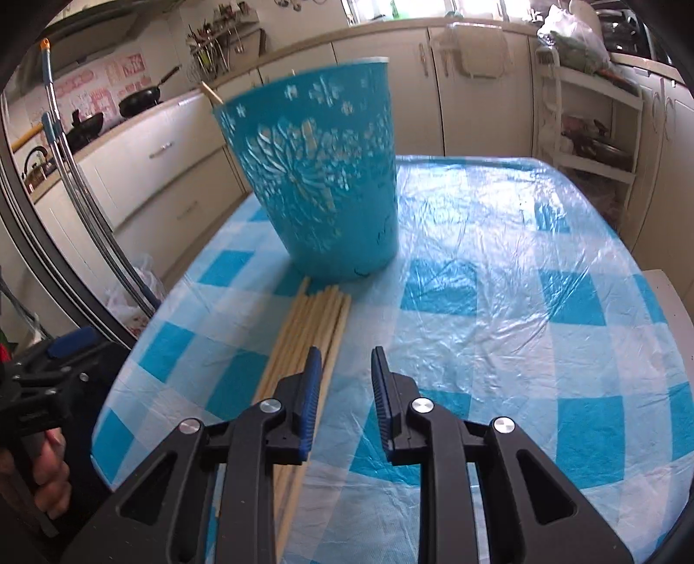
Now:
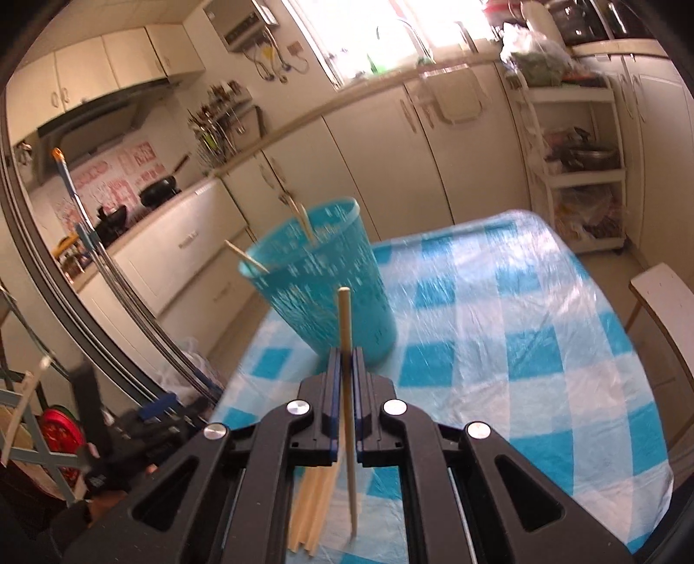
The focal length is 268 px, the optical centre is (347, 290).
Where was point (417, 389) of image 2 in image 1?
[428, 315]
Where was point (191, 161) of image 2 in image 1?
[180, 73]
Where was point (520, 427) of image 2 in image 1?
[566, 384]
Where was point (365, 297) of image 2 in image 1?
[379, 170]
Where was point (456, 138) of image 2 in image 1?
[469, 92]
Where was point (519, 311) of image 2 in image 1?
[550, 249]
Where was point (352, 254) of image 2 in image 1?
[377, 104]
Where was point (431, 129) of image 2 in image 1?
[444, 77]
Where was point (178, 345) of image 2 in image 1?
[131, 261]
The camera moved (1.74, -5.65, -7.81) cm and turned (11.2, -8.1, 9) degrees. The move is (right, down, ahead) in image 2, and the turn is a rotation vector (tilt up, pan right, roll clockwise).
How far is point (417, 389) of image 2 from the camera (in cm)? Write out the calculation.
Match in image 1: (428, 315)
Lens distortion: too large to triangulate
Estimated depth ~ 24.1 cm
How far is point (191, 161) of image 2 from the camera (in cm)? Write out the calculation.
Match in image 1: (180, 73)
Lens distortion: too large to triangulate
Estimated depth ~ 164.6 cm
